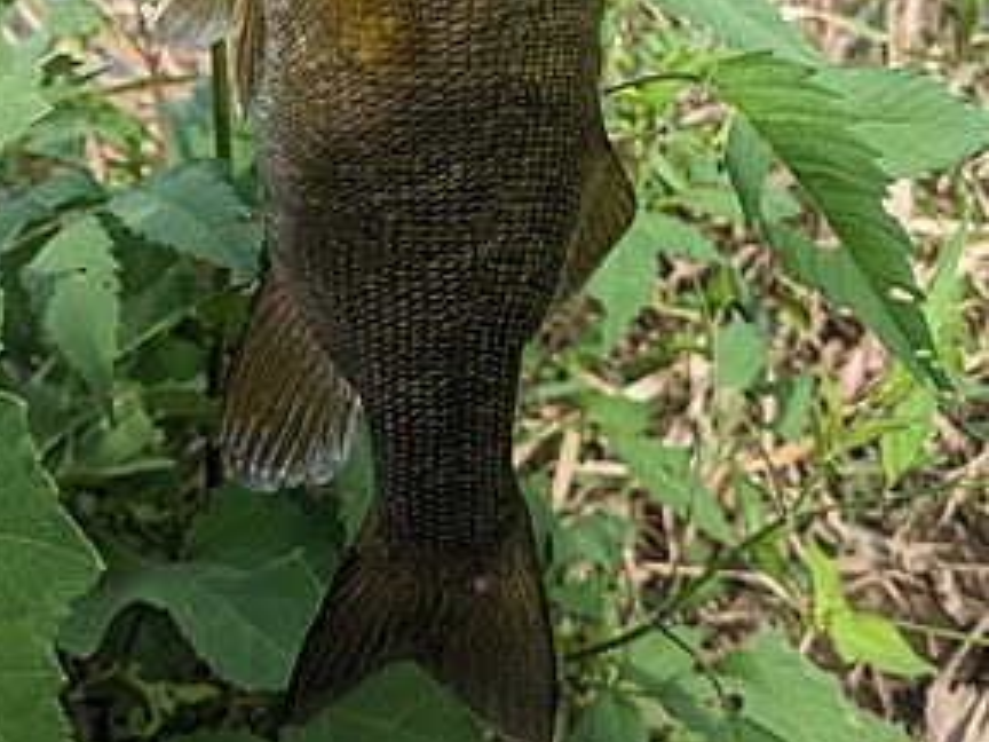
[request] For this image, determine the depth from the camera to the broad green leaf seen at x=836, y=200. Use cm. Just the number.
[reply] 41.8
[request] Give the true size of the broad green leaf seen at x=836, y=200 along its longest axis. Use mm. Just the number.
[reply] 68
